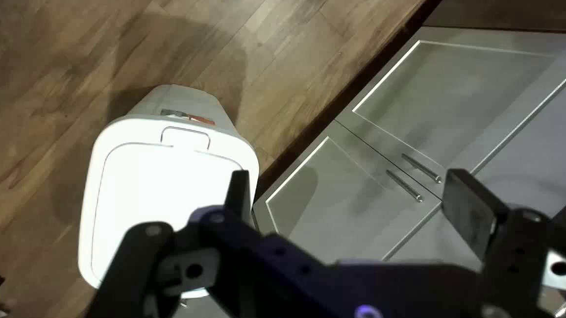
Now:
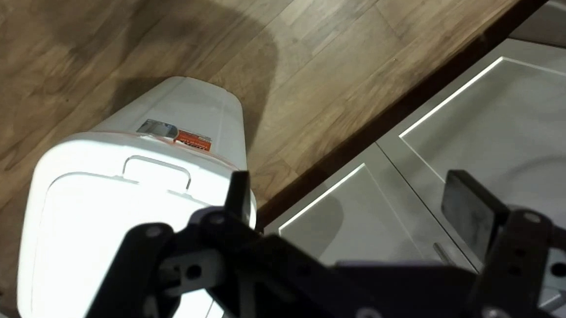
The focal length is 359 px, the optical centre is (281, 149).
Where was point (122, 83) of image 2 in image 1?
[115, 95]
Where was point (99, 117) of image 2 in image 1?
[96, 128]
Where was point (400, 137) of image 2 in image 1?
[353, 111]
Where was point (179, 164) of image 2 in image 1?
[200, 130]
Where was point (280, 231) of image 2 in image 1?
[267, 203]
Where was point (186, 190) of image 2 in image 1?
[207, 150]
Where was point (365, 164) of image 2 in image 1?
[329, 136]
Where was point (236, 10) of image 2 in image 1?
[209, 24]
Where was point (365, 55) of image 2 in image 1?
[317, 51]
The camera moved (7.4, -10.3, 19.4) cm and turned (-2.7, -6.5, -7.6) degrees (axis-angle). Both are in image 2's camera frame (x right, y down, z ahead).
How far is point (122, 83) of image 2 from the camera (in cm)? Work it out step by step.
Match in image 1: (115, 95)
Lens distortion: small
With the camera's turn undone = (115, 95) rotated by (2.7, 6.5, 7.6) degrees = (170, 62)
Shift in x = 170 − 122 = 48 px
Pixels from centre = 170 − 281 = -111 px
Depth = (focal length × move right − pixels from centre × move ahead) / shift = (359 × 7.4 − (-111) × 19.4) / 48 = (2656.6 − (-2153.4)) / 48 = 4810 / 48 = 100.2 cm
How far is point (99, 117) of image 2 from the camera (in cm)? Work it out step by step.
Match in image 1: (96, 128)
Lens distortion: small
With the camera's turn undone = (96, 128) rotated by (2.7, 6.5, 7.6) degrees = (149, 92)
Shift in x = 149 − 99 = 50 px
Pixels from centre = 149 − 281 = -132 px
Depth = (focal length × move right − pixels from centre × move ahead) / shift = (359 × 7.4 − (-132) × 19.4) / 50 = (2656.6 − (-2560.8)) / 50 = 5217.4 / 50 = 104.3 cm
